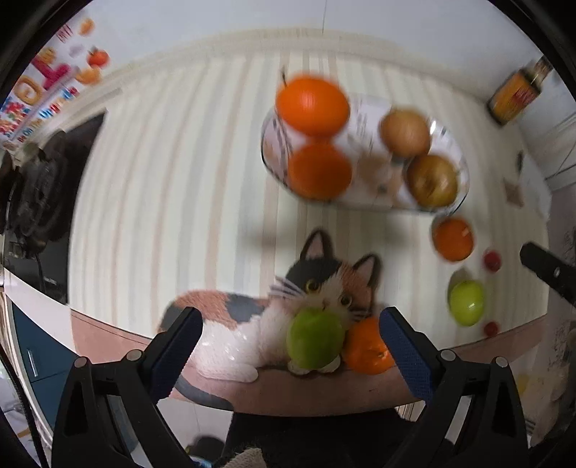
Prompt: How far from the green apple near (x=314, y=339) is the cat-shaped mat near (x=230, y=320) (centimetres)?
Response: It's about 10.2 cm.

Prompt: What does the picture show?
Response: A black robot gripper reaches over a striped surface with a cat picture, where round fruits lie loose and in an oval dish.

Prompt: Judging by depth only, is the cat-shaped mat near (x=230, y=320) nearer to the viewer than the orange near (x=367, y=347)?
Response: no

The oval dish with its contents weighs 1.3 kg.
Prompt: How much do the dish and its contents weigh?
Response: 1.3 kg

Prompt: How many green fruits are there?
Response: There are two green fruits.

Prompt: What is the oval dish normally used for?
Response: It is used for holding or serving food.

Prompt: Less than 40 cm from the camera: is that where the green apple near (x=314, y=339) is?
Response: yes

